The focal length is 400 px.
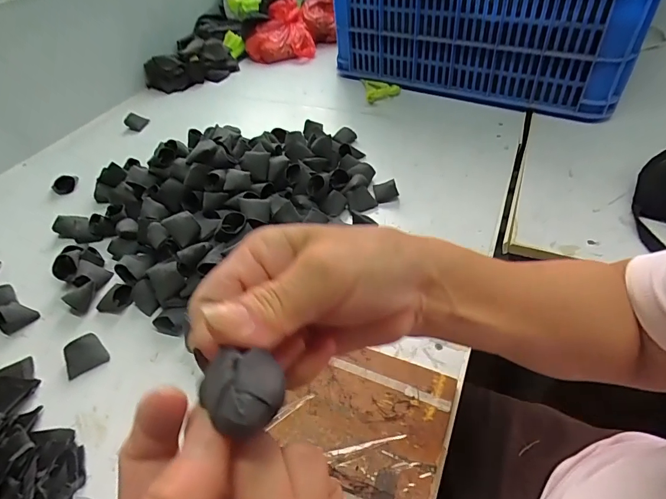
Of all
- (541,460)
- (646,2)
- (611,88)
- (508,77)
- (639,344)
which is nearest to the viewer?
(639,344)

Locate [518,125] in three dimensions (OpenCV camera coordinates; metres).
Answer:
(0.343, -0.228, 0.748)

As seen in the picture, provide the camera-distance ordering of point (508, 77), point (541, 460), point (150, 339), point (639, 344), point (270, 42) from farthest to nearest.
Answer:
1. point (270, 42)
2. point (508, 77)
3. point (150, 339)
4. point (541, 460)
5. point (639, 344)

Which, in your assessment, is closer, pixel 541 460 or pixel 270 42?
pixel 541 460

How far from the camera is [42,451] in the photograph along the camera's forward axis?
37.0 centimetres

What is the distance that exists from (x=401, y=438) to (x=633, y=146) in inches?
48.89

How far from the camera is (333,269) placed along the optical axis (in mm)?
157

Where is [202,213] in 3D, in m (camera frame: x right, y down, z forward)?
(-0.181, -0.050, 0.561)

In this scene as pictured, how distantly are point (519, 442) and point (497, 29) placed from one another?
0.656 metres

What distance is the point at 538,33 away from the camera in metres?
0.675

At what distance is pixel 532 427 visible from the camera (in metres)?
0.411

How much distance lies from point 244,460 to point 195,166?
0.494m

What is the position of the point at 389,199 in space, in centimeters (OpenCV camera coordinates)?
(8.5, -7.5, 60.5)

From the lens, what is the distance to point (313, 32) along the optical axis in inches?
41.46

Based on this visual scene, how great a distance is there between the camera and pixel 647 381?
276 mm

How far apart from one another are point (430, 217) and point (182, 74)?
28.32 inches

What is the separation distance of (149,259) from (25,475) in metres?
0.275

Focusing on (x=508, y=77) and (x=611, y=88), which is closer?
(x=611, y=88)

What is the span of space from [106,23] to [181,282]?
0.967 metres

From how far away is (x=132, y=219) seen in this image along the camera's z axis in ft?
1.924

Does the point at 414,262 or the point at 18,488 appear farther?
the point at 18,488

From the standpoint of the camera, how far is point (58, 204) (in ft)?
2.303

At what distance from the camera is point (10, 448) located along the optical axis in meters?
0.361
